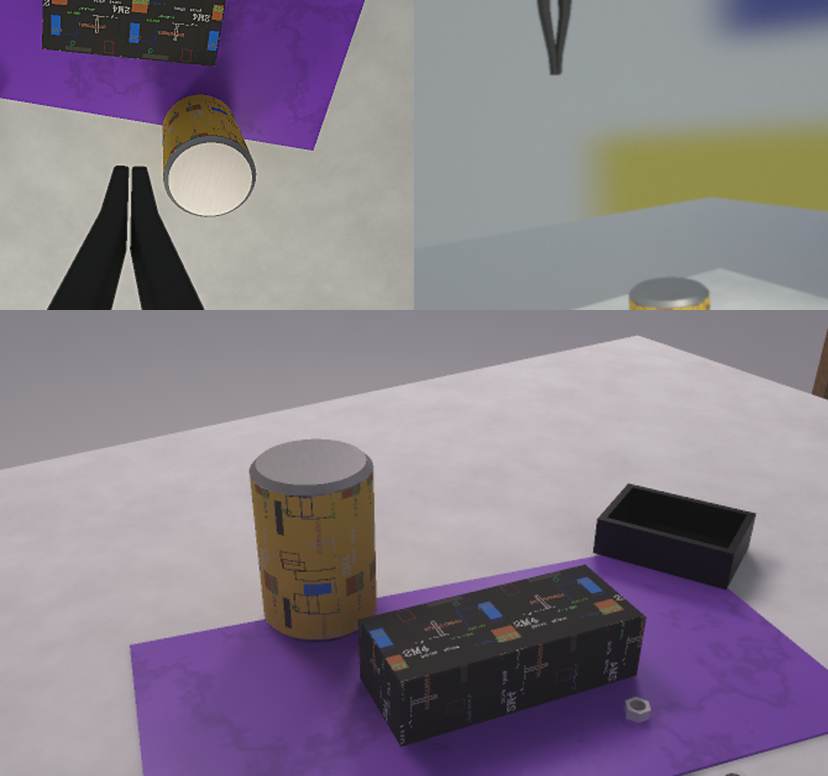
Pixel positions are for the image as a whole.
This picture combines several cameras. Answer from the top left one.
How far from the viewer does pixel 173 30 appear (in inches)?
14.42

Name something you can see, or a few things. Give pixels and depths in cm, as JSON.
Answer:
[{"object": "box", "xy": [131, 19], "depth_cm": 35.8}, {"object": "can", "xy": [205, 157], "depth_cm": 34.8}]

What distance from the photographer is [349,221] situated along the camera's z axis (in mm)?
525

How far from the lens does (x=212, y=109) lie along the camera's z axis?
400 mm

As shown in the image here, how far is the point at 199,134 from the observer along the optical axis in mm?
349
